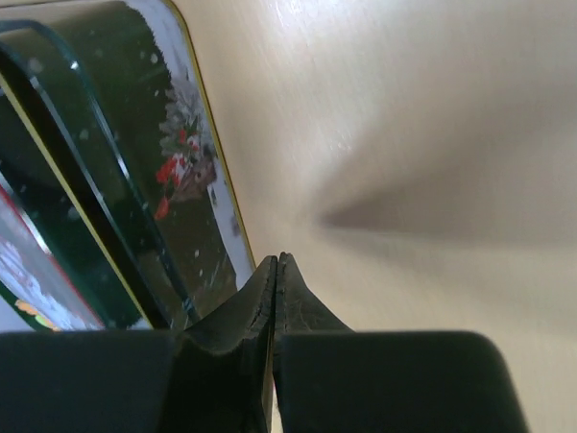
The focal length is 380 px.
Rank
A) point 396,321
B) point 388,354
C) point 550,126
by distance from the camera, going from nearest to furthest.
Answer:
point 388,354 → point 550,126 → point 396,321

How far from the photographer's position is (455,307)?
145 mm

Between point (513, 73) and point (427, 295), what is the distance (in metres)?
0.089

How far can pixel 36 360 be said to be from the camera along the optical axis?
3.3 centimetres

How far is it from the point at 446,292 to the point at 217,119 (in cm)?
10.9

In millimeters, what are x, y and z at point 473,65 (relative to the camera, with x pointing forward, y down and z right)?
(91, -37, 45)

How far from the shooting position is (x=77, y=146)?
0.100 metres

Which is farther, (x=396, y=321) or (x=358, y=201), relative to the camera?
(x=396, y=321)

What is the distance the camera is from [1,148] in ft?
0.298

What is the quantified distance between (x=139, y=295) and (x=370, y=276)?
90 millimetres

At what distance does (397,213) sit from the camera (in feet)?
0.428

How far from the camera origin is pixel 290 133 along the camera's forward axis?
0.132 meters

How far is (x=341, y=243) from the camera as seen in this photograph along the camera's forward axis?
154 millimetres

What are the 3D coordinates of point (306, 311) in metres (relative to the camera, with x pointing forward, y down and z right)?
(0.089, 0.022, 0.004)

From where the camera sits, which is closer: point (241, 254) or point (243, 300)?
point (243, 300)

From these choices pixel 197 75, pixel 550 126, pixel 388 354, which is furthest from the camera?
pixel 197 75

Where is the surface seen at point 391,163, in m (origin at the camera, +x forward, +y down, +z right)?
(0.119, -0.017, 0.032)

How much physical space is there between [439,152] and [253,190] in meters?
0.078

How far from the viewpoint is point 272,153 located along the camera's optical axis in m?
0.142

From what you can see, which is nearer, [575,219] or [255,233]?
[575,219]

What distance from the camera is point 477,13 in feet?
0.276

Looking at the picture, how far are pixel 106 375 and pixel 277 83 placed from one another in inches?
4.20

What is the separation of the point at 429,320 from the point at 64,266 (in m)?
0.137
